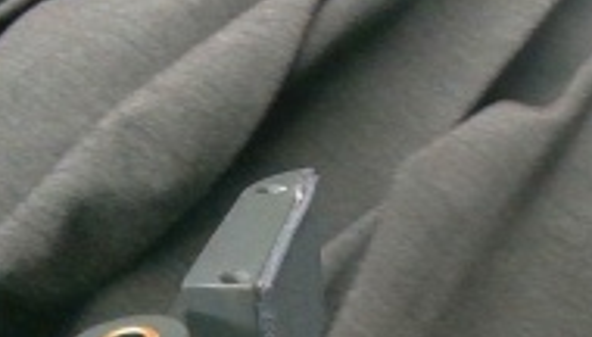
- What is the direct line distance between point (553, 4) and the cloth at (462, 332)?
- About 3.9 inches
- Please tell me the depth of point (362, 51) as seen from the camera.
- About 7.8 inches
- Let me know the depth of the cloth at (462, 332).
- About 6.0 inches
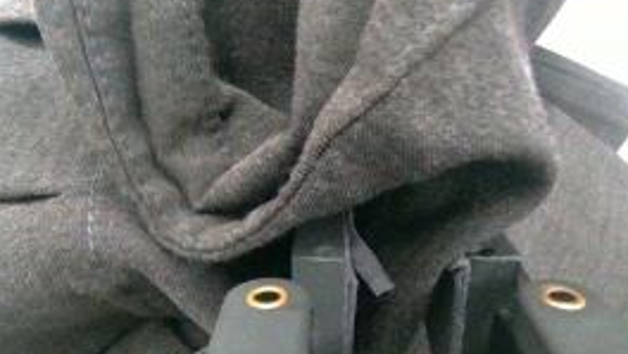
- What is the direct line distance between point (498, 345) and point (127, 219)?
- About 2.8 inches
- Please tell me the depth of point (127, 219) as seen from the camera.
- About 3.9 inches
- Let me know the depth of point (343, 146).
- About 3.0 inches
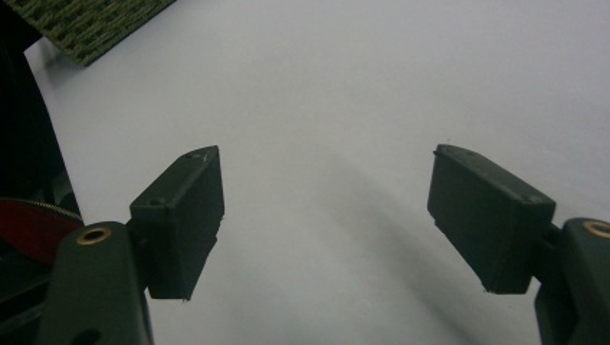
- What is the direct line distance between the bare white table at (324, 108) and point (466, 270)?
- About 4.7 inches
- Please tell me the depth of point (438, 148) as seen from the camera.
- About 3.8 inches
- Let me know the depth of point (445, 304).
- About 4.7 inches
